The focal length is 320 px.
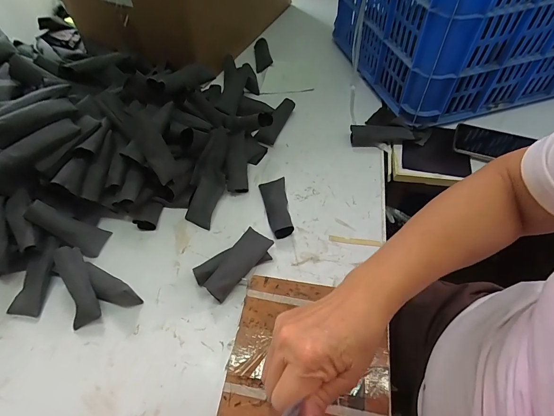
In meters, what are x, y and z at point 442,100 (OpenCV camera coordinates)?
(0.279, -0.181, 0.534)

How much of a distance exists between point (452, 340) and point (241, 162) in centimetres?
39.3

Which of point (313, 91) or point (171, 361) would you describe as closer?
point (171, 361)

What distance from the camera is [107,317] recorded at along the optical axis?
1.366ft

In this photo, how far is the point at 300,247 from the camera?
0.460 meters

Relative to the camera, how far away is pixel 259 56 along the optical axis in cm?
72.9

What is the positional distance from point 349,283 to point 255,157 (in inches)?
13.71

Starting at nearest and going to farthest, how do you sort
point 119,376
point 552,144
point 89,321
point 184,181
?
point 552,144
point 119,376
point 89,321
point 184,181

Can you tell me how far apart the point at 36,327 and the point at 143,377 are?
167 millimetres

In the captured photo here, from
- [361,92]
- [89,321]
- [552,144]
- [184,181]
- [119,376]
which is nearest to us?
[552,144]

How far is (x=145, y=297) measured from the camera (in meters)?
0.427

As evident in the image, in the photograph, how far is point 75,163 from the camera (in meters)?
0.446

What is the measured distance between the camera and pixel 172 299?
42.4 centimetres

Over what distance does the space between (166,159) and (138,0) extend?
1.154 feet

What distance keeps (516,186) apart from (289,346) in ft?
0.823

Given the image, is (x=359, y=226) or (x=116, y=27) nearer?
(x=359, y=226)

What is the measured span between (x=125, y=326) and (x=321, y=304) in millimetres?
288

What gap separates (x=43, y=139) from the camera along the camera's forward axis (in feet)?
1.430

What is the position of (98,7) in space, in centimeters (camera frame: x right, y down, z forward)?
(-36.2, -40.7, 64.3)

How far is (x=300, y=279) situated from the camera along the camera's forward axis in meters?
0.432

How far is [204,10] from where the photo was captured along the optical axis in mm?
1048

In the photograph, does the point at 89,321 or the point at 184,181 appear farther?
the point at 184,181

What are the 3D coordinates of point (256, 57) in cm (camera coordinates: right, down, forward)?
(-4.8, -34.7, 73.3)
